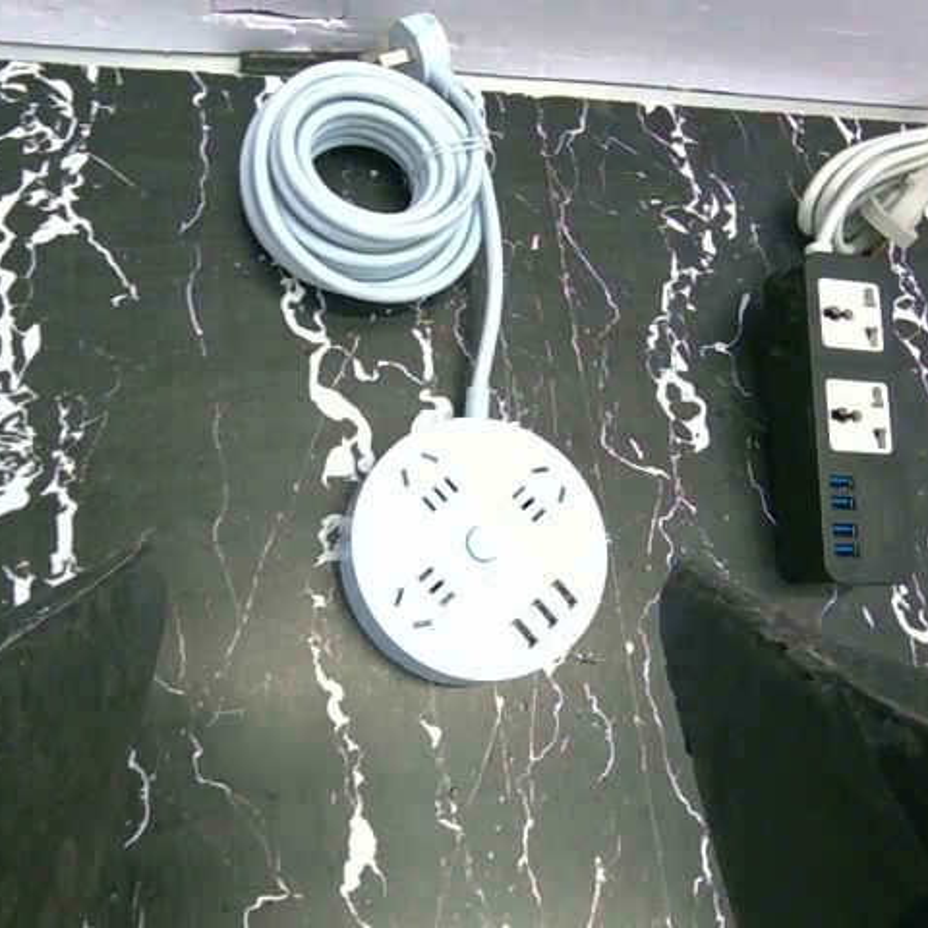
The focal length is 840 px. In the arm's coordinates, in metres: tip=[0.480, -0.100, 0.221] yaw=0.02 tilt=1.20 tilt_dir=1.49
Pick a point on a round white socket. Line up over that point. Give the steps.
Round white socket: at (472, 565)
Spot straight below the gripper: (292, 665)
Gap right in the image ≈ 0.067 m
Gap up in the image ≈ 0.038 m
Image right, in the arm's axes = (cos(yaw), sin(yaw)) = (cos(0.02), sin(0.02)) = (1.000, 0.020)
Image up, in the arm's axes = (-sin(yaw), cos(yaw)) = (-0.020, 1.000)
Move = gap right × image right + gap up × image up = 0.067 × (1.000, 0.020) + 0.038 × (-0.020, 1.000) = (0.066, 0.039) m
Goal = tip + move = (0.480, -0.100) + (0.066, 0.039) = (0.546, -0.061) m
Length of the move = √(0.066² + 0.039²) = 0.077 m
Lined up to begin with (within 0.02 m)? 0.077 ≥ 0.02, so no
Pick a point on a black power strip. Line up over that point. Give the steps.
Black power strip: at (836, 362)
Spot straight below the gripper: (292, 665)
Gap right in the image ≈ 0.241 m
Gap up in the image ≈ 0.138 m
Image right, in the arm's axes = (cos(yaw), sin(yaw)) = (cos(0.02), sin(0.02)) = (1.000, 0.020)
Image up, in the arm's axes = (-sin(yaw), cos(yaw)) = (-0.020, 1.000)
Move = gap right × image right + gap up × image up = 0.241 × (1.000, 0.020) + 0.138 × (-0.020, 1.000) = (0.238, 0.143) m
Goal = tip + move = (0.480, -0.100) + (0.238, 0.143) = (0.718, 0.043) m
Length of the move = √(0.238² + 0.143²) = 0.278 m
Lined up to begin with (within 0.02 m)? 0.278 ≥ 0.02, so no
